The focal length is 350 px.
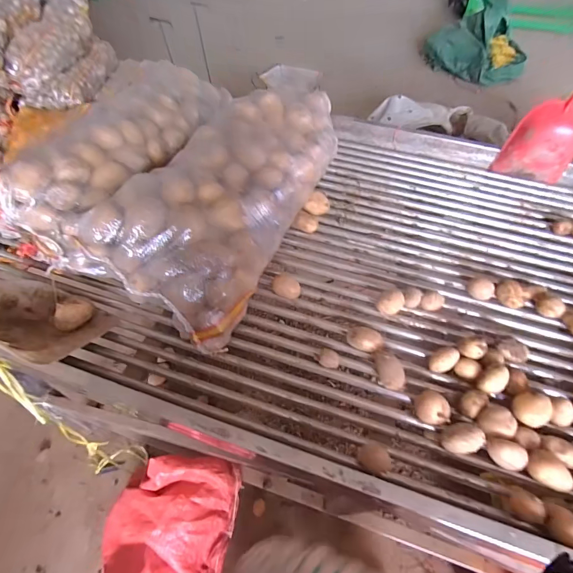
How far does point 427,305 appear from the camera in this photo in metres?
0.75

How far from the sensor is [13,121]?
6.350ft

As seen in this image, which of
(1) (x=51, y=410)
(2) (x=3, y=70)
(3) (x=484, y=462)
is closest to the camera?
(3) (x=484, y=462)

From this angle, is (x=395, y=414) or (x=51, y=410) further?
(x=51, y=410)

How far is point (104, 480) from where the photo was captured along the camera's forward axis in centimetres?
129.4

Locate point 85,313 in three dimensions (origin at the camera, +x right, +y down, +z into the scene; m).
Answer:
(-0.394, 0.052, 0.683)

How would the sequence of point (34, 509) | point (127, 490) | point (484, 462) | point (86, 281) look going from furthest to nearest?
point (34, 509) > point (127, 490) > point (86, 281) > point (484, 462)

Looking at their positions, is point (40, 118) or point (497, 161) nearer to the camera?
point (497, 161)

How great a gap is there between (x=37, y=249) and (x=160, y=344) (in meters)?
0.31

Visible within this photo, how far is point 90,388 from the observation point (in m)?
1.20

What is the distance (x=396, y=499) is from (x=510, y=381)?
31.7 centimetres

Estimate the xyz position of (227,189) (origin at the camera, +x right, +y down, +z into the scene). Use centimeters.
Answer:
(-11.1, -18.3, 65.5)

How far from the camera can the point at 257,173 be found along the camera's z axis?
695 millimetres

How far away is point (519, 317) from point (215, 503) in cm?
87.3

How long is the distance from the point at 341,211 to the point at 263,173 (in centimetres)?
29.2

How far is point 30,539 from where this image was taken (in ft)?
3.89

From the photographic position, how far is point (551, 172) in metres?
0.95

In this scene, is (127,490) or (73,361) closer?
(73,361)

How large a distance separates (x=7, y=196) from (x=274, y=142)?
0.51 m

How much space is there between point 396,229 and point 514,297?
11.98 inches

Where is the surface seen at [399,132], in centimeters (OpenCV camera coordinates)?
(33.8, -46.1, 104.6)

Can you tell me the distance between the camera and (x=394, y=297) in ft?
2.37

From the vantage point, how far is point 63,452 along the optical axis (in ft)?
4.43
